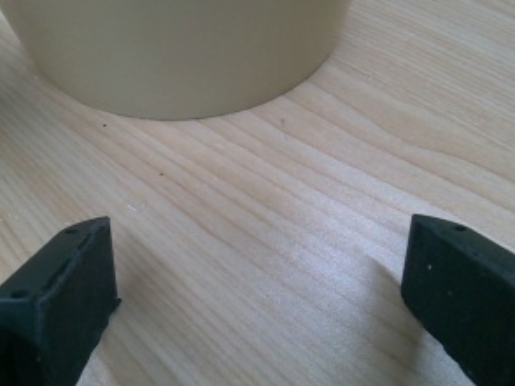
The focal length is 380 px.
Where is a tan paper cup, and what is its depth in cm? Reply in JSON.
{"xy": [155, 58], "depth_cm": 11.0}
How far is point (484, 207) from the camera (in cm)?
11.5
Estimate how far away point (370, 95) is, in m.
0.137
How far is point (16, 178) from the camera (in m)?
0.121
